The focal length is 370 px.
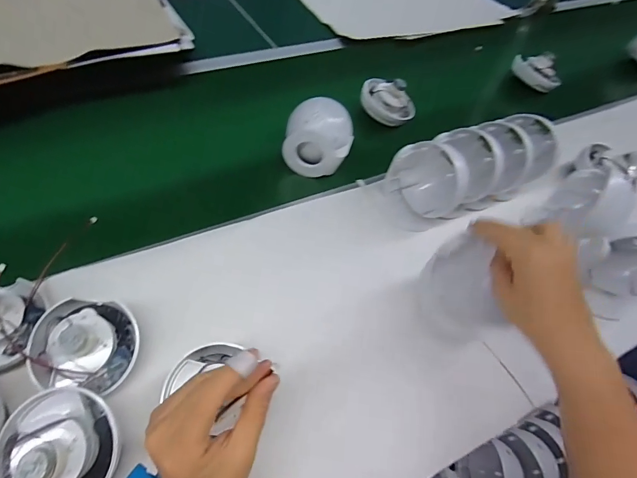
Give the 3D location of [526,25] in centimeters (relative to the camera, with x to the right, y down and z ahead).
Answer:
(62.2, -64.6, 120.5)

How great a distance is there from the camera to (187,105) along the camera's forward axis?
0.790 meters

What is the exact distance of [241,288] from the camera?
24.03 inches

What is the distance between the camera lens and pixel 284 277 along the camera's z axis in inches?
24.83

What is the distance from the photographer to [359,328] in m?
0.600

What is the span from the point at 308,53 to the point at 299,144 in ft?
1.162

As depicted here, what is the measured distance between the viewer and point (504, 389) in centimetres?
47.4

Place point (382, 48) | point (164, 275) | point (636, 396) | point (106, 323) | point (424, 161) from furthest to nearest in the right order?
1. point (382, 48)
2. point (636, 396)
3. point (424, 161)
4. point (164, 275)
5. point (106, 323)

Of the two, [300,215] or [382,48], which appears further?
[382,48]

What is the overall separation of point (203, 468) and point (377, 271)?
1.433 ft

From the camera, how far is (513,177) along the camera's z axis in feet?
1.927

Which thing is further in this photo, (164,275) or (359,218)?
(359,218)

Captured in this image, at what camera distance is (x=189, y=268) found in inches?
22.36

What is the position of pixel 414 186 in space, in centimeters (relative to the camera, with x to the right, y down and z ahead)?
(14.9, -8.3, 61.4)

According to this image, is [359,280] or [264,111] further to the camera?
[264,111]

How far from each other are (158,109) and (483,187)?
2.085 feet

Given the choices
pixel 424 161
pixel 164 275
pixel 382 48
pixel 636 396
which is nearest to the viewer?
pixel 164 275

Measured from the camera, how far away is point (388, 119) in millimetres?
723

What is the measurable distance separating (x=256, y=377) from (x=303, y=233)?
394 millimetres

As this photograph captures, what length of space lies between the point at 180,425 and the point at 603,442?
0.331 meters

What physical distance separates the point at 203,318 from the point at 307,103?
1.250 ft

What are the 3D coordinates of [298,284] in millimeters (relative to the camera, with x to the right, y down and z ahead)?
(-37, 77, 632)

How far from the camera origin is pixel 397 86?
27.93 inches
